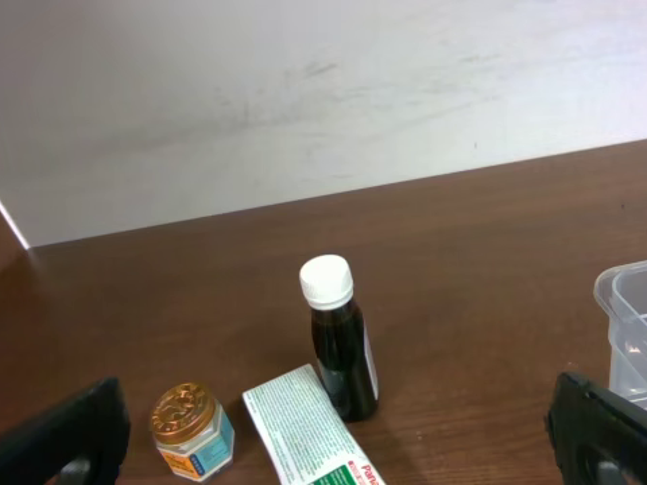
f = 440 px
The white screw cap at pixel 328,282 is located 15.5cm from the end effector's fingertips.
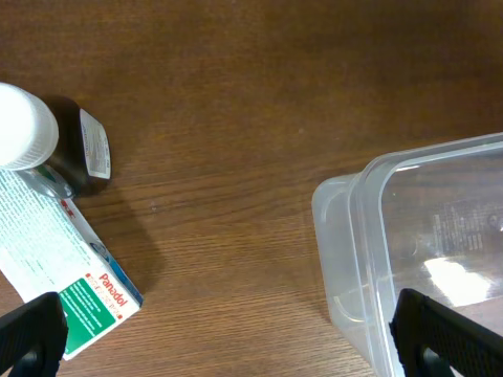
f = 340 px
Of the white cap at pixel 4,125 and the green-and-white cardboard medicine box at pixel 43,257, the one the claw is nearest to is the white cap.
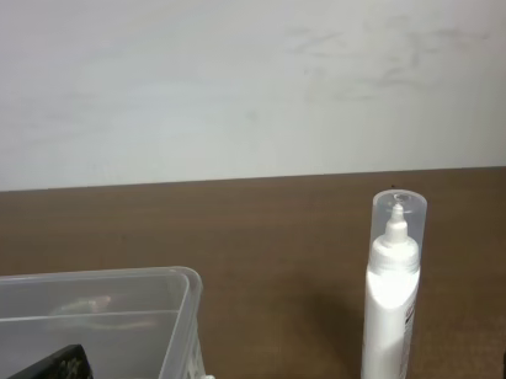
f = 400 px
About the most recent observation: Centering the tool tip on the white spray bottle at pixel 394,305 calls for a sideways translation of 6.3cm to the right.
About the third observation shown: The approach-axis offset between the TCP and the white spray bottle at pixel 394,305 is 11.2cm.
